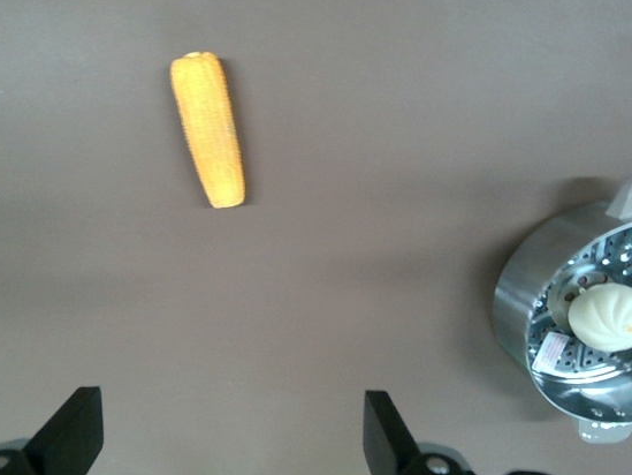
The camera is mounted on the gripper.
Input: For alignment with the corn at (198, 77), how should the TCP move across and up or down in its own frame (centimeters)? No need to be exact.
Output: left 5, up 18
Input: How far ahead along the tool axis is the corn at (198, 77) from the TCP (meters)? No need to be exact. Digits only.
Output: 0.28
